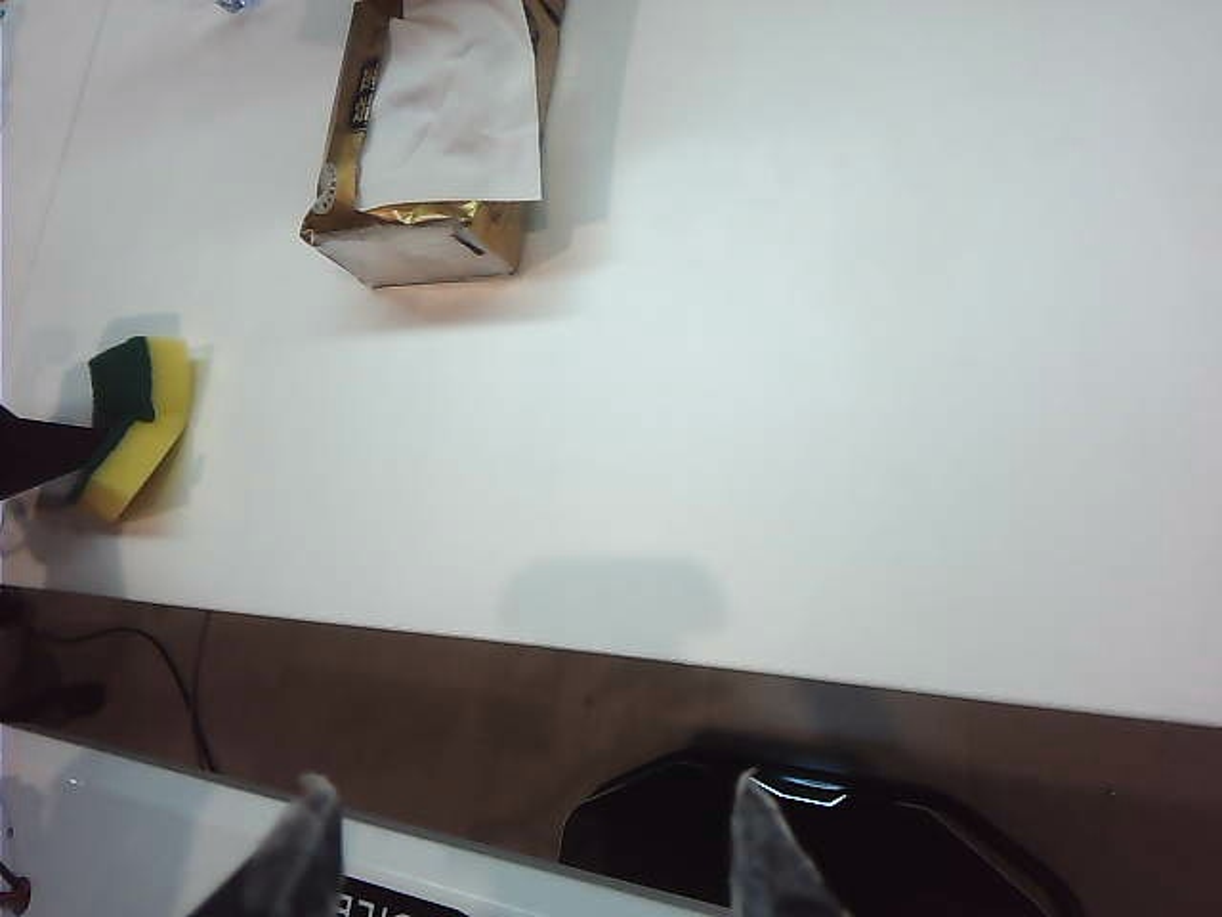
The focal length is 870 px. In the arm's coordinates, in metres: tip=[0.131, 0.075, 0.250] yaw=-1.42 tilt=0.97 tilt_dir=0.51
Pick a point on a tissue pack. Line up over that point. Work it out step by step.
Tissue pack: pixel (396, 243)
Spot straight below the gripper: (1049, 765)
Gap right in the image: about -0.213 m
Gap up in the image: about 0.232 m
Image right, in the arm's axes = (cos(yaw), sin(yaw)) = (cos(-1.42), sin(-1.42)) = (0.150, -0.989)
Image up, in the arm's axes = (-sin(yaw), cos(yaw)) = (0.989, 0.150)
Move = gap right * image right + gap up * image up = -0.213 * (0.150, -0.989) + 0.232 * (0.989, 0.150) = (0.197, 0.245) m
Target = tip + move = (0.131, 0.075) + (0.197, 0.245) = (0.328, 0.320) m
Distance to move = sqrt(0.197^2 + 0.245^2) = 0.314 m
Lined up before the move (within 0.02 m)? 0.314 >= 0.02, so no
